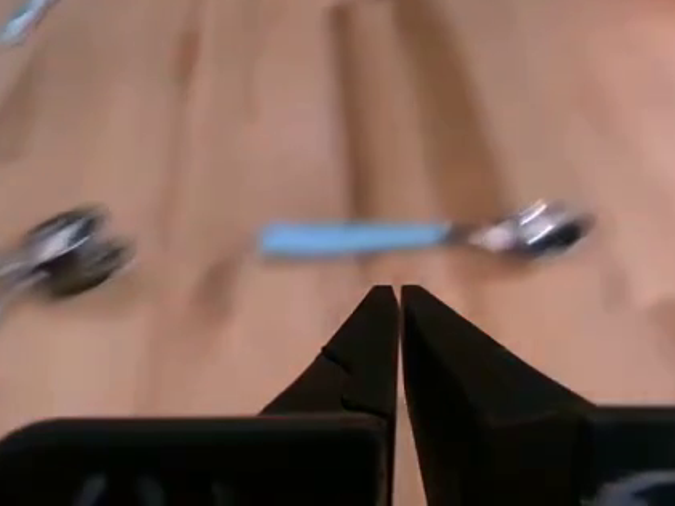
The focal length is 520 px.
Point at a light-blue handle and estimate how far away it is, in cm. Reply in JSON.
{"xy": [292, 240], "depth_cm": 24.9}
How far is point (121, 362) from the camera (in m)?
0.224
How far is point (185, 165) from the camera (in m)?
0.286
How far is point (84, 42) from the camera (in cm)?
34.9
